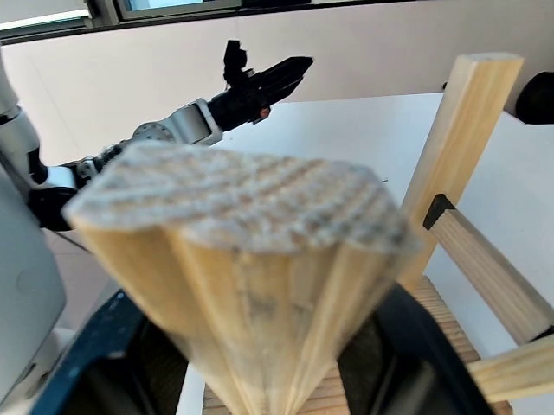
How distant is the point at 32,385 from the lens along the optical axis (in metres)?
0.24

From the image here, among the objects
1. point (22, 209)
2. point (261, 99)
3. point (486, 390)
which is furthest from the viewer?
point (261, 99)

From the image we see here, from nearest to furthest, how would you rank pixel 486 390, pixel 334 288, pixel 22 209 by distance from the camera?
1. pixel 334 288
2. pixel 486 390
3. pixel 22 209

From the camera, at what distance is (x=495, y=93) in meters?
0.16

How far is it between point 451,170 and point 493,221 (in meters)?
0.27

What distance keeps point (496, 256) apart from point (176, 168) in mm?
176

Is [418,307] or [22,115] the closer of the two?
[418,307]

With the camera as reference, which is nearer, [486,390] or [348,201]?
[348,201]

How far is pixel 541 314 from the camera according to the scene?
0.12 meters

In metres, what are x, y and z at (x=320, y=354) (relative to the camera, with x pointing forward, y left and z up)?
(0.070, -0.014, -0.035)

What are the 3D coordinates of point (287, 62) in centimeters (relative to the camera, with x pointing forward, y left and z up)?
(34.9, -2.5, 21.2)

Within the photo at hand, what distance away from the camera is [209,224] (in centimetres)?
5.3

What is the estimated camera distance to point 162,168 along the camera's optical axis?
6.3 centimetres

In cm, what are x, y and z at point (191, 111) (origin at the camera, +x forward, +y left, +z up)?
(34.2, 10.0, 14.4)

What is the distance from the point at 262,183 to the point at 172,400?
65mm

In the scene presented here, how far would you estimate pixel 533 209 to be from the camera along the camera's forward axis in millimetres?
381

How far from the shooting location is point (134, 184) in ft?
0.19

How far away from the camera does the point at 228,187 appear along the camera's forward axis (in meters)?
0.06

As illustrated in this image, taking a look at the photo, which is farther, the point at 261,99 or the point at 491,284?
the point at 261,99

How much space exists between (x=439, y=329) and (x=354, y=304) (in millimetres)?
18

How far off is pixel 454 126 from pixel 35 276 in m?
0.36

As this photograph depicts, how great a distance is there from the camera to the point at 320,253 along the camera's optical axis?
53 millimetres
